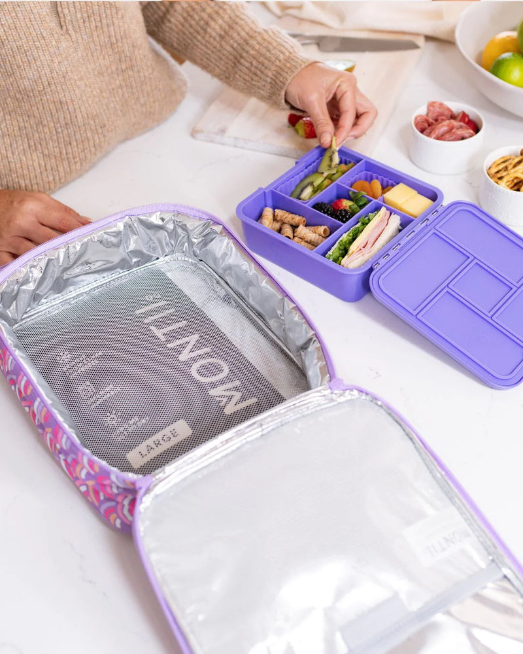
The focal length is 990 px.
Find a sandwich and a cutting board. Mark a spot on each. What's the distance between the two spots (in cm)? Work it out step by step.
Sandwich: at (365, 239), depth ≈ 107.1 cm
Cutting board: at (272, 123), depth ≈ 128.9 cm
Difference in the image plane ≈ 19.7 cm
Depth difference = 128.9 − 107.1 = 21.8 cm
Distance = √(difference in the image plane² + depth difference²) = √(19.7² + 21.8²) = 29.4 cm
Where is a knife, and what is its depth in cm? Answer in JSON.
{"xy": [354, 44], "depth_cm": 140.7}
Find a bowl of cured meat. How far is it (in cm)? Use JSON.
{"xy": [446, 137], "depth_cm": 119.6}
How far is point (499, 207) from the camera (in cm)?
111.9
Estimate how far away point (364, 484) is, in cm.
86.0
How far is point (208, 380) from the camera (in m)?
1.002
